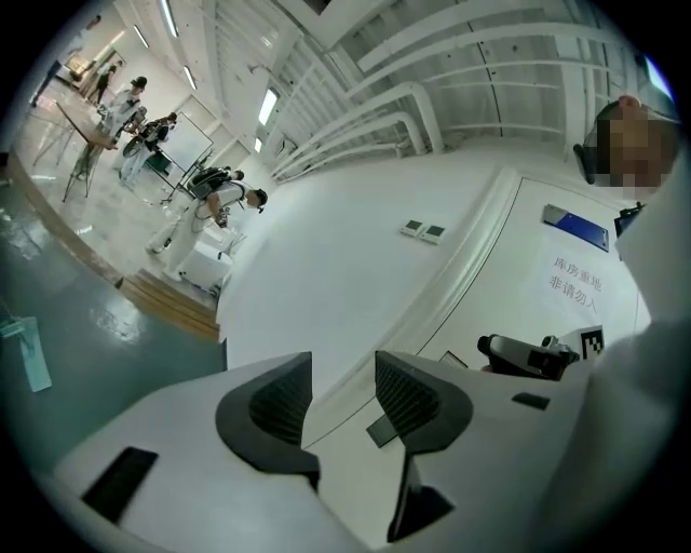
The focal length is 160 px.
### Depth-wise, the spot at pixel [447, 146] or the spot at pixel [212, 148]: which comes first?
Pretty sure it's the spot at pixel [447, 146].

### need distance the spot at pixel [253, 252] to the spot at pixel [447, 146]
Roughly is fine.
Straight line: 236 cm.

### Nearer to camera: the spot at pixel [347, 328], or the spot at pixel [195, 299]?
Going with the spot at pixel [347, 328].

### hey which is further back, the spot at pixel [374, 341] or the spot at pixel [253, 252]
I think the spot at pixel [253, 252].

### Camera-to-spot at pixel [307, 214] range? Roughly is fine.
It's 157 cm away.

